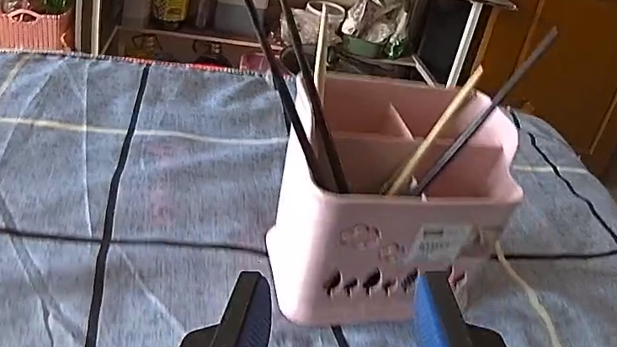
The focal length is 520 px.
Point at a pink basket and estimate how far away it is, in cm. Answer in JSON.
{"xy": [345, 255], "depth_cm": 32.0}
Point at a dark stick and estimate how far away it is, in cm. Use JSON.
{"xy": [434, 172], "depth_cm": 31.9}
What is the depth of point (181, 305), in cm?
32.3
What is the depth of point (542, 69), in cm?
166.0
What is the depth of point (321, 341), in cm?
33.0
